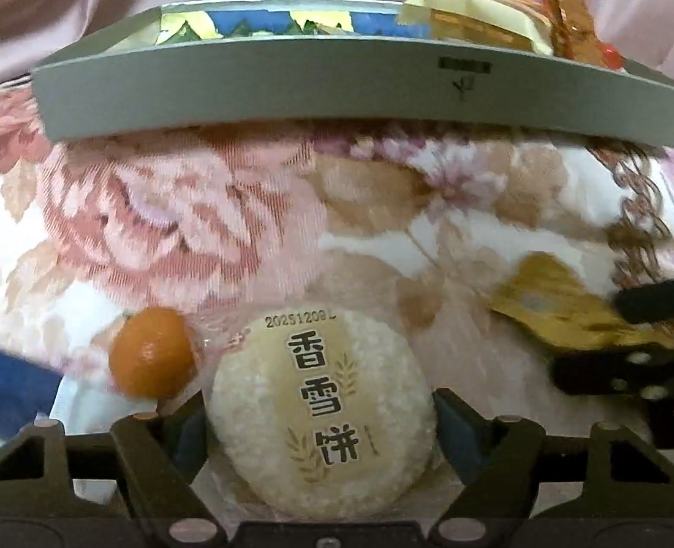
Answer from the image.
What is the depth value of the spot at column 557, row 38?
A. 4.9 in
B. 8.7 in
B
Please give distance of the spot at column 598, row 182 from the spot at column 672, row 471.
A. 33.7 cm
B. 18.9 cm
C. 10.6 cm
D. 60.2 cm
B
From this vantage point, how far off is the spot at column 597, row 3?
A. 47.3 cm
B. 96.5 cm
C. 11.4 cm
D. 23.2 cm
A
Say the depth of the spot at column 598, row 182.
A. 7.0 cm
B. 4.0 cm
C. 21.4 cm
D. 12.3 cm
C
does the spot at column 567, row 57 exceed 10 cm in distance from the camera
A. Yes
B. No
A
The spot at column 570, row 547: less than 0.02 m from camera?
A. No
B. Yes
A
